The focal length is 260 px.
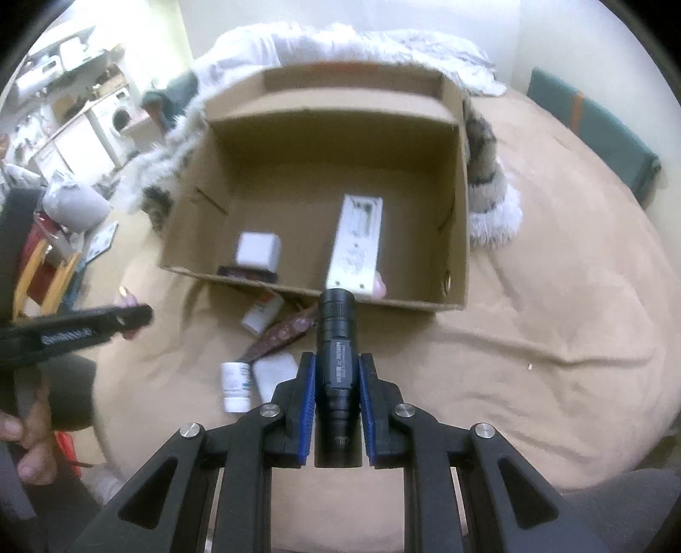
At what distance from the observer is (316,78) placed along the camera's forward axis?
0.298 m

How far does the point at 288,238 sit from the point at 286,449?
263mm

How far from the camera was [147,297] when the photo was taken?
0.954 feet

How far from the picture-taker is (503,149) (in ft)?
1.422

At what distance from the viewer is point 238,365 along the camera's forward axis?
22.0cm

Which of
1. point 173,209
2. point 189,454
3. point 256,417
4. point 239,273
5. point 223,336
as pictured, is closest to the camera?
point 189,454

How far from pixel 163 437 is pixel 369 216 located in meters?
0.329

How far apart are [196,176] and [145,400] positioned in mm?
260

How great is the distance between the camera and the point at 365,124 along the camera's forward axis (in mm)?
221

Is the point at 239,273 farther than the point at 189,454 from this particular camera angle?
Yes

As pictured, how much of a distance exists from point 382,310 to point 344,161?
0.615 ft

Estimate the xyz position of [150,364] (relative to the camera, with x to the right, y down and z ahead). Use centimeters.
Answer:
(-22.4, 8.3, 24.3)

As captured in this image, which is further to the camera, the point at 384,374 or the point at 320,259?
the point at 320,259

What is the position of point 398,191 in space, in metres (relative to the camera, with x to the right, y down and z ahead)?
(0.071, -0.125, 0.291)

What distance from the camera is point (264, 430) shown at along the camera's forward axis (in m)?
0.069

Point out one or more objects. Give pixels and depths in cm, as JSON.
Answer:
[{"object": "small white bottle", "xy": [236, 385], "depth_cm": 20.5}, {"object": "open cardboard box", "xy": [340, 141], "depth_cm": 25.5}, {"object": "brown strap", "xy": [281, 333], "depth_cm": 22.9}, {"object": "black flashlight", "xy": [339, 323], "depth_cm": 12.0}, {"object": "white tube", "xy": [261, 315], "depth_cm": 25.2}, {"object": "white block", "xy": [273, 374], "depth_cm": 22.0}]

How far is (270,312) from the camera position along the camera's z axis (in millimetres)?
256

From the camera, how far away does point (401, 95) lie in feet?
0.873
